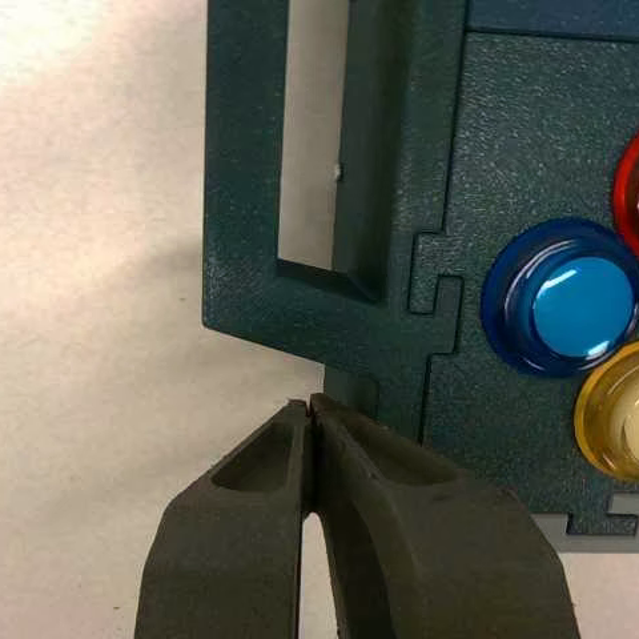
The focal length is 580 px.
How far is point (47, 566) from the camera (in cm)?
22.6
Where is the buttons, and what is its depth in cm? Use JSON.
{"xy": [581, 304], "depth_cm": 11.1}
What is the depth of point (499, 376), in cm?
12.1
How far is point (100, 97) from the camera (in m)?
0.186
